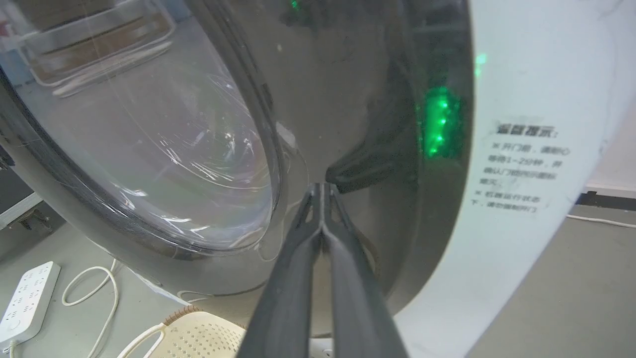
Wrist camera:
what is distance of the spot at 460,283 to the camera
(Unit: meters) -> 0.166 meters
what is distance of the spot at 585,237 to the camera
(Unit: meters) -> 0.556 meters
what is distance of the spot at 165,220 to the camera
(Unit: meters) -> 0.301 meters
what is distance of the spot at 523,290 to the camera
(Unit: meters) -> 0.495 meters
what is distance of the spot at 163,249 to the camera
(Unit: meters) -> 0.288 meters
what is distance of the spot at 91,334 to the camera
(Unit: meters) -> 0.545 meters
